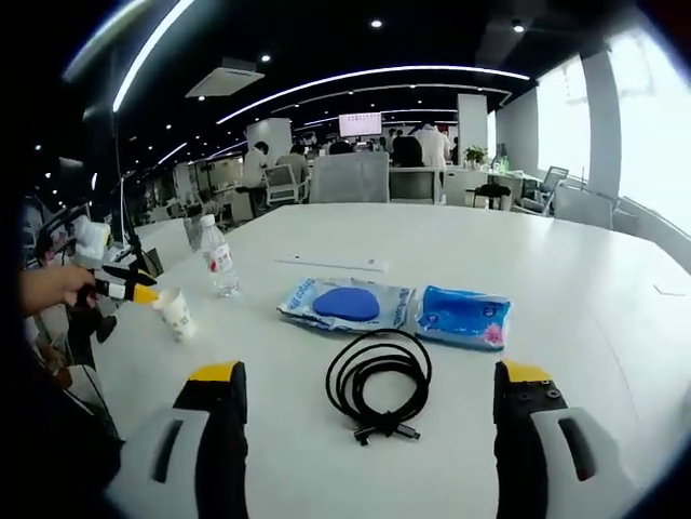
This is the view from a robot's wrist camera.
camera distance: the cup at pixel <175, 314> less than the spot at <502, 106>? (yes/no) yes
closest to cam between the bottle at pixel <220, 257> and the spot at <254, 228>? bottle at pixel <220, 257>
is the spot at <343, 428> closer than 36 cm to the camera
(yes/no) yes
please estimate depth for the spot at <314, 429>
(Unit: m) 0.201
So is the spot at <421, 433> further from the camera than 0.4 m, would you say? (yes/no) no
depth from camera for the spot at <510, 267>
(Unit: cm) 47.4
